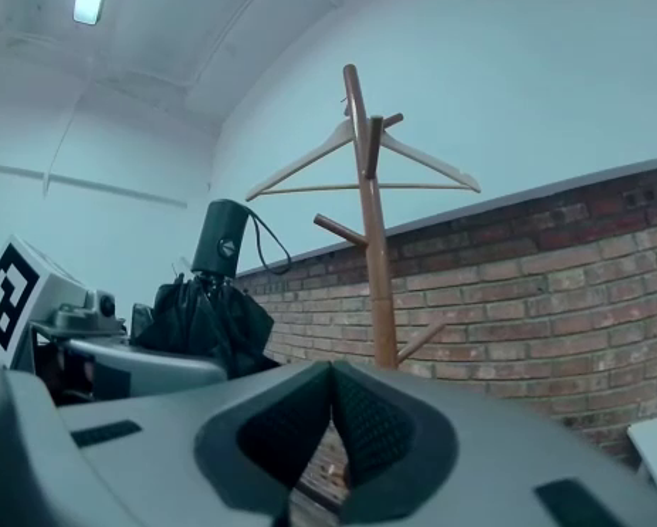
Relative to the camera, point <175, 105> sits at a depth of 1.60 metres.
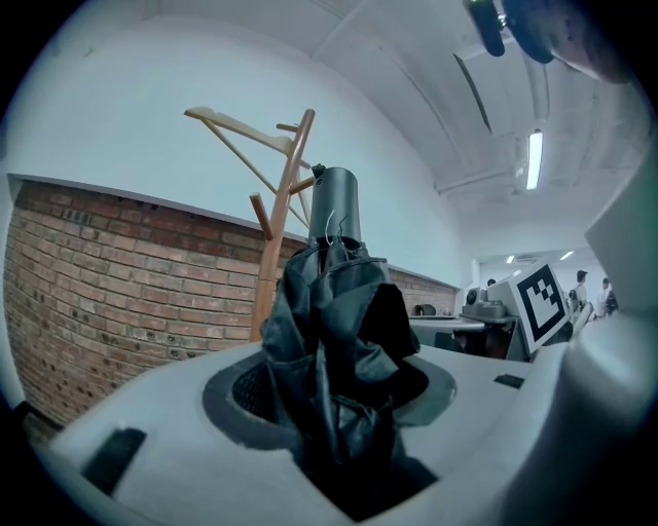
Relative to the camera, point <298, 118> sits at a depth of 0.67 metres.
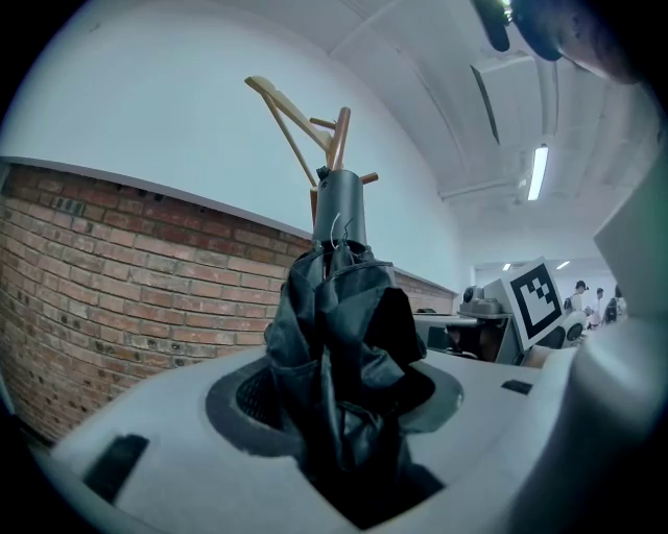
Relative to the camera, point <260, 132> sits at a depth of 0.48 metres.
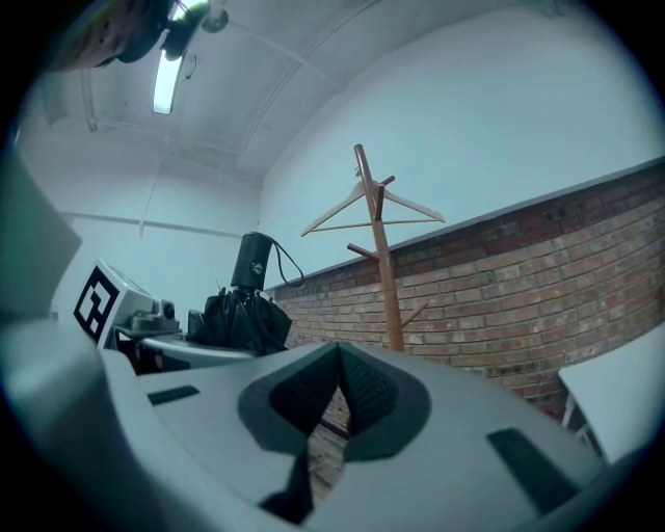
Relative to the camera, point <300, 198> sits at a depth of 1.30 metres.
